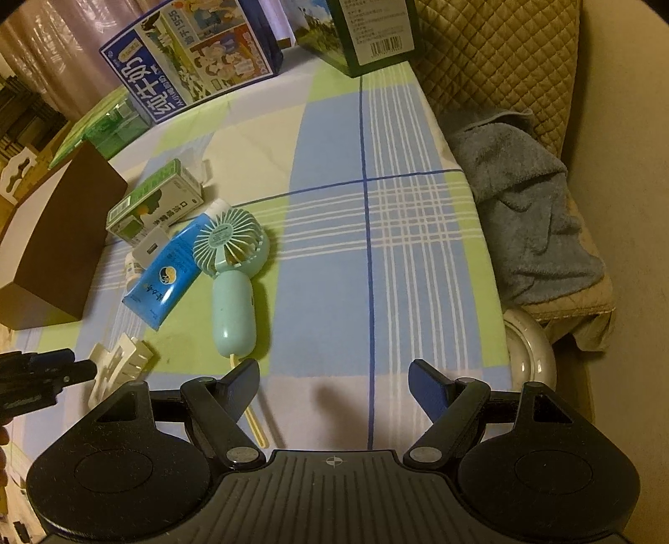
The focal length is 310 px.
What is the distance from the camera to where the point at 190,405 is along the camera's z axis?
0.248ft

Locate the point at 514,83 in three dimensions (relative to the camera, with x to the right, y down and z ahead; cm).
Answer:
(38.7, -42.8, 46.8)

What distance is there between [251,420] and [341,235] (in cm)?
16.2

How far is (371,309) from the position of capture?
0.729 ft

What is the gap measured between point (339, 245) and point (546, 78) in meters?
0.636

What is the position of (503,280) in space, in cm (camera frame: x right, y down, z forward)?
(30.2, -1.1, 48.8)

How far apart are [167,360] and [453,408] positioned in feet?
0.842

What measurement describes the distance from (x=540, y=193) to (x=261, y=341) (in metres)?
0.564

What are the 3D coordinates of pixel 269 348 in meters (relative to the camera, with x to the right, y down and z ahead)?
(-0.047, 0.047, 0.230)

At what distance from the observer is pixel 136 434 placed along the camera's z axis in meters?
0.055

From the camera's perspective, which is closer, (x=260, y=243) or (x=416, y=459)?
(x=416, y=459)

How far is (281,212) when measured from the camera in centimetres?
29.2

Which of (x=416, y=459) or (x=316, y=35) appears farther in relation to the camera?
(x=316, y=35)

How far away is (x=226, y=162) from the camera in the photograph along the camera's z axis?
0.360m

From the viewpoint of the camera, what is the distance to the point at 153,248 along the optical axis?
0.276m

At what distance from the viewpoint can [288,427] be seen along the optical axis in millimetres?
198

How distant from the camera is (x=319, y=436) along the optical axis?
0.190 meters

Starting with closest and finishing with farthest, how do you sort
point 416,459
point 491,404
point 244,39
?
point 416,459 → point 491,404 → point 244,39

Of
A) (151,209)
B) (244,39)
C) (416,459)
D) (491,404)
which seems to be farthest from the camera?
(244,39)

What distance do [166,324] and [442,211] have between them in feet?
0.891

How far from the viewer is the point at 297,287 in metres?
0.249

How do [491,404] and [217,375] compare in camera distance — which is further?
[217,375]

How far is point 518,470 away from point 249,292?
0.218 meters
